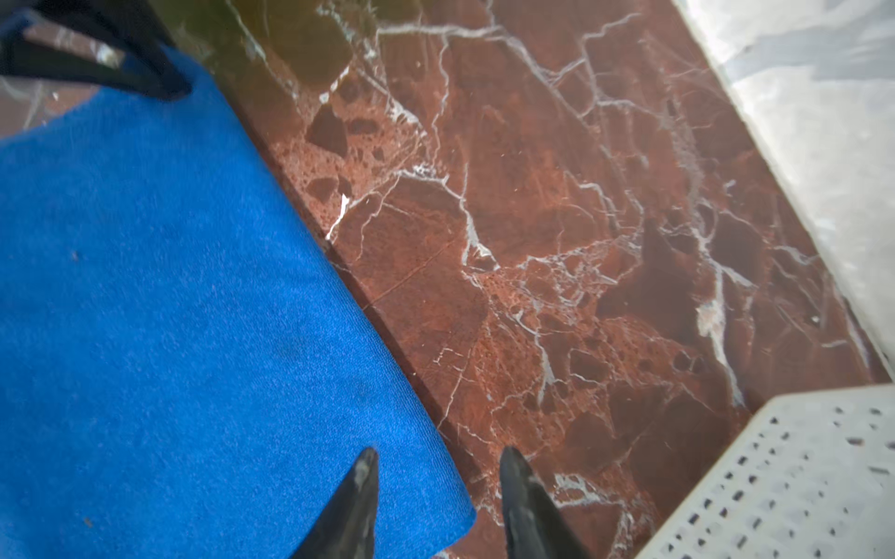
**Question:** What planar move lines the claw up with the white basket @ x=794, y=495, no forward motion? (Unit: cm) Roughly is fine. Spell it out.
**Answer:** Seventeen centimetres right, then six centimetres down

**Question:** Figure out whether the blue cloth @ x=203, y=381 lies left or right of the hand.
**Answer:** Left

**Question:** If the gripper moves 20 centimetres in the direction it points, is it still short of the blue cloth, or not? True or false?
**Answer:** False

